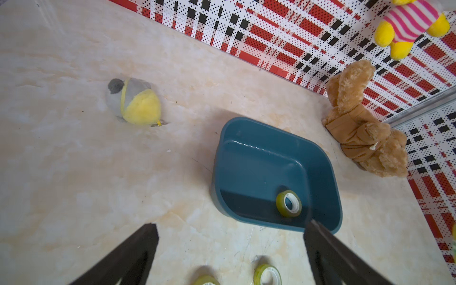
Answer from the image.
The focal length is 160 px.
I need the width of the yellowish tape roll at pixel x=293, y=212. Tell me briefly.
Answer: Looks like 5 cm.
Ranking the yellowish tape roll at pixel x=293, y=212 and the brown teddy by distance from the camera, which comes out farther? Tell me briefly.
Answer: It would be the brown teddy.
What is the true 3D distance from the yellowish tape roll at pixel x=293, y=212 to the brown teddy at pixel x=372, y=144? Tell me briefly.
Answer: Best guess: 29 cm.
